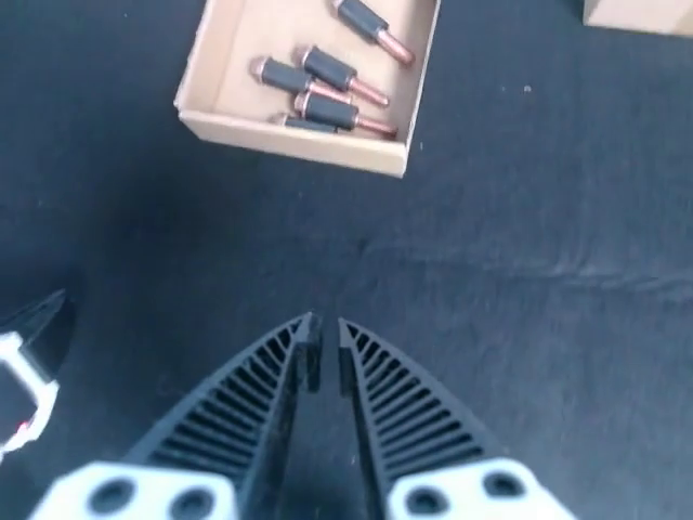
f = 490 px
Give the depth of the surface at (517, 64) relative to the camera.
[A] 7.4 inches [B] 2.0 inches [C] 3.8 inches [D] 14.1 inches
[D] 14.1 inches
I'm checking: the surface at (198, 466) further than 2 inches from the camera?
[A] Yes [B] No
[A] Yes
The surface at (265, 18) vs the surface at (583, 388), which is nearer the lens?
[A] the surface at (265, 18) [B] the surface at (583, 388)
[B] the surface at (583, 388)
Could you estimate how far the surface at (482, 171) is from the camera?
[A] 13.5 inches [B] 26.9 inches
[A] 13.5 inches
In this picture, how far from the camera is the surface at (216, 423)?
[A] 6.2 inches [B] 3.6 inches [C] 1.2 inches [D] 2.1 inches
[B] 3.6 inches
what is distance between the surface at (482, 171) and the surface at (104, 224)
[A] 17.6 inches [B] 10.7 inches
[B] 10.7 inches
